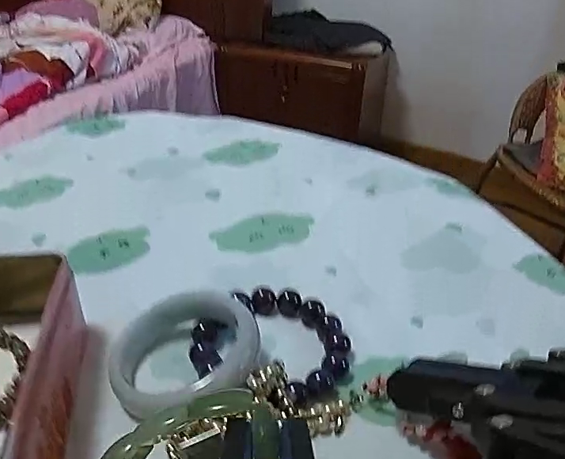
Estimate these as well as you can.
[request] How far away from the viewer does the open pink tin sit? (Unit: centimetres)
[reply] 17.7cm.
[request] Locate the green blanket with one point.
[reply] I can't tell, because I don't see any green blanket.
